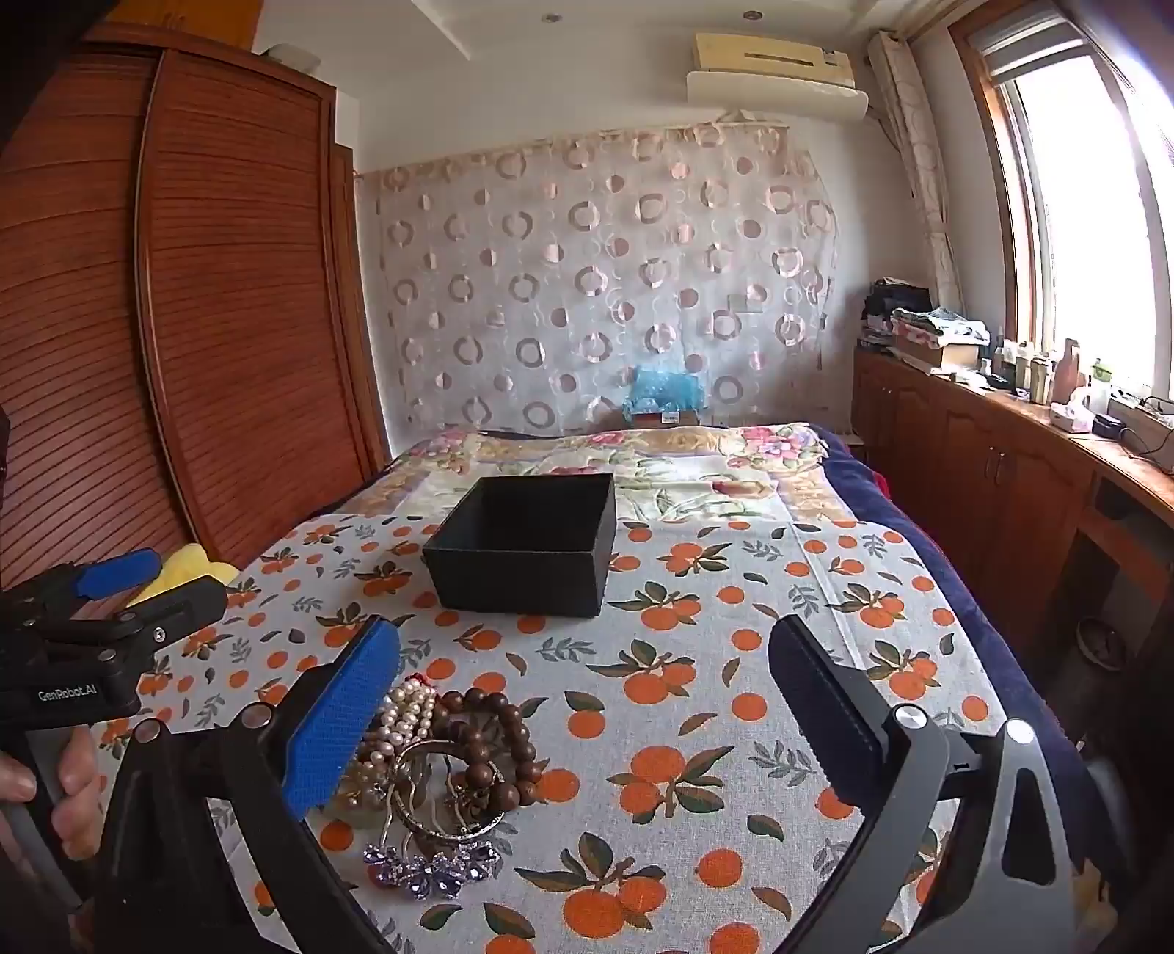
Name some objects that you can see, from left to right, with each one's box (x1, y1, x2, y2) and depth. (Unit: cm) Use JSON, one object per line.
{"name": "white pearl necklace", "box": [338, 675, 437, 810], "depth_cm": 21.3}
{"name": "silver bangle", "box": [381, 739, 505, 845], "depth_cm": 18.7}
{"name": "black open box", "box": [423, 473, 616, 617], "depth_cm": 42.3}
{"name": "brown wooden bead bracelet", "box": [431, 687, 542, 813], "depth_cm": 17.1}
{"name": "blue plastic bag", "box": [621, 367, 704, 423], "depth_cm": 211.3}
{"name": "cardboard box", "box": [631, 410, 700, 429], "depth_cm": 198.0}
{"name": "black bag", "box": [864, 279, 933, 318], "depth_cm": 158.0}
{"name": "cardboard box", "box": [892, 336, 979, 371], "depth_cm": 119.7}

